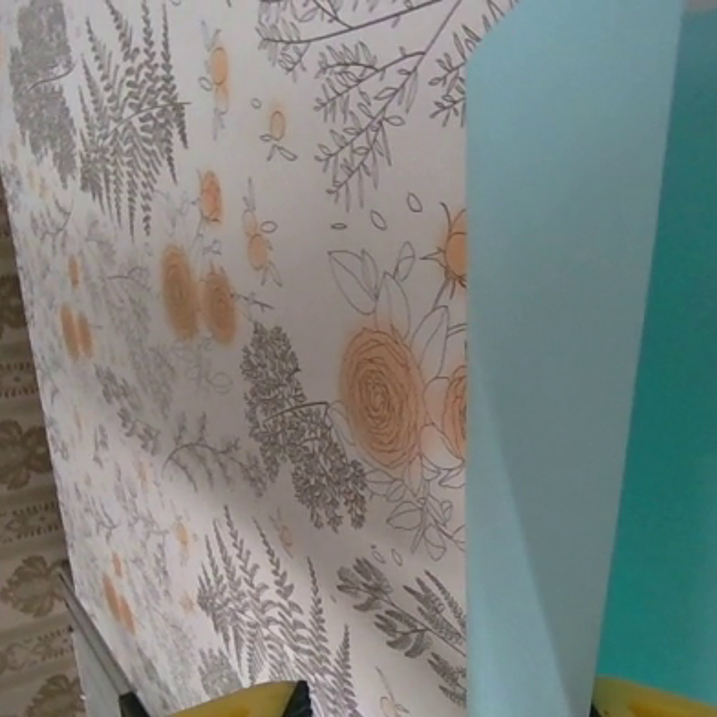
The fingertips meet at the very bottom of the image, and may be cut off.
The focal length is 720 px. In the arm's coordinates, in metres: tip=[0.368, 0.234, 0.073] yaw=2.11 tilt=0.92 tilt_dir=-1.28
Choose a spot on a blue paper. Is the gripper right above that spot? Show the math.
Blue paper: pixel (567, 77)
Spot straight below the gripper: (698, 580)
Gap right in the picture ≈ -0.028 m
Gap up in the picture ≈ 0.088 m
Picture right, in the arm's axes = (cos(yaw), sin(yaw)) = (cos(2.11), sin(2.11)) = (-0.513, 0.858)
Picture up, in the arm's axes = (-sin(yaw), cos(yaw)) = (-0.858, -0.513)
Move = gap right × picture right + gap up × picture up = -0.028 × (-0.513, 0.858) + 0.088 × (-0.858, -0.513) = (-0.061, -0.069) m
New position = tip + move = (0.368, 0.234) + (-0.061, -0.069) = (0.307, 0.165) m
Distance to move = √((-0.061)² + (-0.069)²) = 0.092 m
Lined up (within 0.02 m)? 0.092 ≥ 0.02, so no
